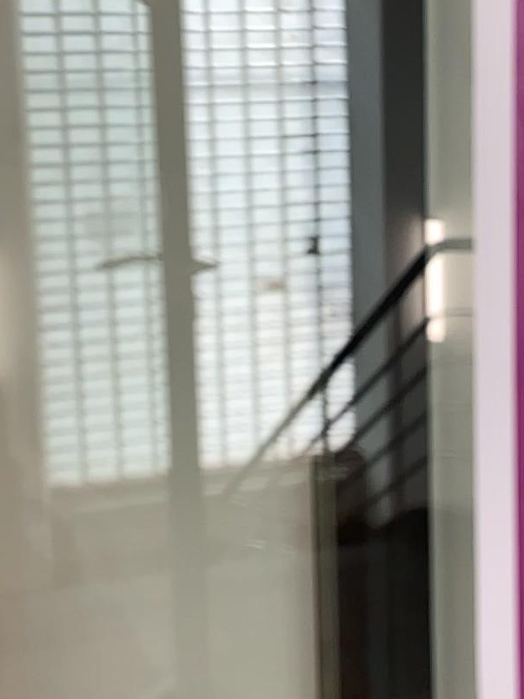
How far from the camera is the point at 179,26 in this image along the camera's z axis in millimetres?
1152

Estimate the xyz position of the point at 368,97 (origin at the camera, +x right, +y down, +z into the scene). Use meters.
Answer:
(0.07, -0.16, 0.87)

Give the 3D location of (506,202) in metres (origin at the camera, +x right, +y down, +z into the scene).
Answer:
(0.08, -0.05, 0.43)

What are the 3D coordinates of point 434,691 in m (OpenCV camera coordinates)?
(0.12, 0.24, 0.99)

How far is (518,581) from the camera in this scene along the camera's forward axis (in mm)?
449

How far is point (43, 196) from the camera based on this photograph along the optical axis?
1.45 meters

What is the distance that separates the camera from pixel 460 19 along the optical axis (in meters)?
0.88

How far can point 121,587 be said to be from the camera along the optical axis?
56.7 inches

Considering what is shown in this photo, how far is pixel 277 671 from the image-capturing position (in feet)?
3.95

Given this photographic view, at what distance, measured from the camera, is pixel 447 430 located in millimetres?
913

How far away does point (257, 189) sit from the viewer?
1.09 metres

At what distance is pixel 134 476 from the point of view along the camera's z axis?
1.38 meters
